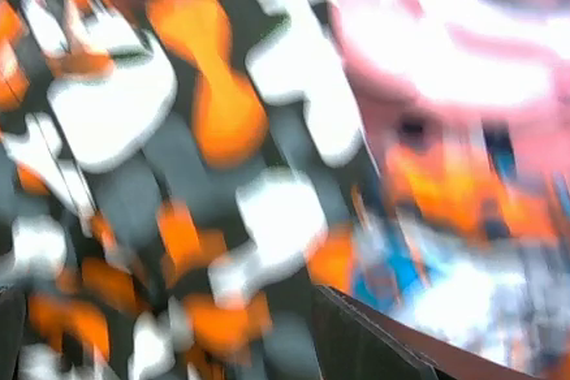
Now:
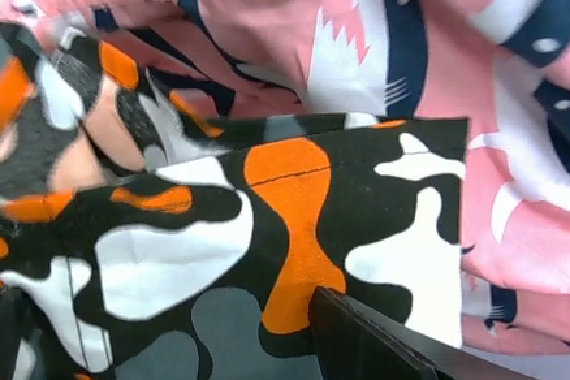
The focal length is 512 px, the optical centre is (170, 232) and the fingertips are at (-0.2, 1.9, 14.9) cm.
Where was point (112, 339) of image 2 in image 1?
[89, 182]
